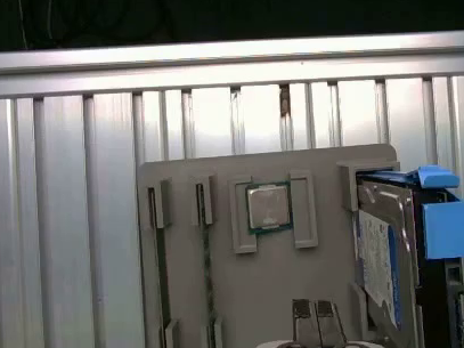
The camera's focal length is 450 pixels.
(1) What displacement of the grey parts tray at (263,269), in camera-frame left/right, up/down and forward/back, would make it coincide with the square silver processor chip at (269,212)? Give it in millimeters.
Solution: right 5 mm / up 47 mm / back 7 mm
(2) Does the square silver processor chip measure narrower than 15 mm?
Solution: no
